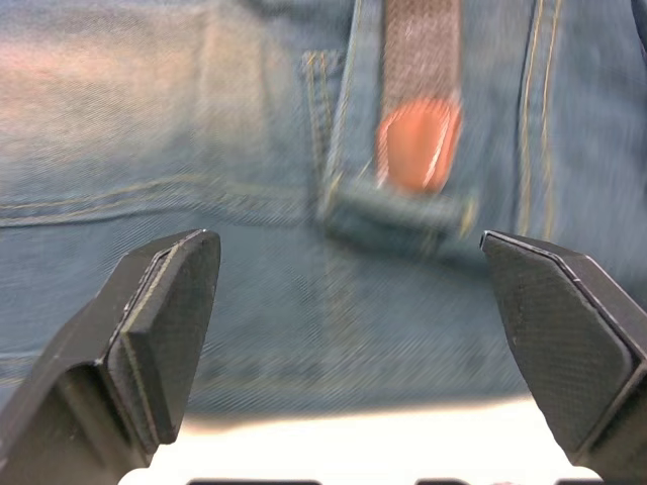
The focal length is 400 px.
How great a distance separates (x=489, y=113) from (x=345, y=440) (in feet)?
0.443

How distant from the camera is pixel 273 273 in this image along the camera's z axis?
5.68 inches

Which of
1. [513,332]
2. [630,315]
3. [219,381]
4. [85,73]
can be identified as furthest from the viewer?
[85,73]

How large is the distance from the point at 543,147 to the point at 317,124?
0.091 metres

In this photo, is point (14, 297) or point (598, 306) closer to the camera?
point (598, 306)

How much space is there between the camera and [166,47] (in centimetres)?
21.2

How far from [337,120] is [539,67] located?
0.296 ft

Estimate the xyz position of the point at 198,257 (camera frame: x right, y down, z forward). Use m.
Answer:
(-0.026, 0.003, 0.081)

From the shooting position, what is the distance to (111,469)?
6.0 cm

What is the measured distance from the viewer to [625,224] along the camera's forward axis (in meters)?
0.141

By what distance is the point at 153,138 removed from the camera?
17.6 cm

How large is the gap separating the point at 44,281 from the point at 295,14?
6.70 inches

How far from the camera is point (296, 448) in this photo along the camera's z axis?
0.130 metres

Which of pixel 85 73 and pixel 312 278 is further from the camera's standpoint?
pixel 85 73

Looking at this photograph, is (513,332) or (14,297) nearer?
(513,332)

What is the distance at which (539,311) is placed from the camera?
77 mm

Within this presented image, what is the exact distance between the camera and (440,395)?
13.3 cm

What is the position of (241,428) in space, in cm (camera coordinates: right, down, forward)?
(-2.8, 6.3, 13.3)

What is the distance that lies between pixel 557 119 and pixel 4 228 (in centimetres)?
22.9

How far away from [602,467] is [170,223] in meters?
0.144

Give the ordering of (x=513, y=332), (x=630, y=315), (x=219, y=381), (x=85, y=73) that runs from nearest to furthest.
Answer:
(x=630, y=315) → (x=513, y=332) → (x=219, y=381) → (x=85, y=73)

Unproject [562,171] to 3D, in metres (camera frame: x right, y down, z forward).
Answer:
(0.092, -0.027, 0.152)

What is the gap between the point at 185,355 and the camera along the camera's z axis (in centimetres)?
7.4
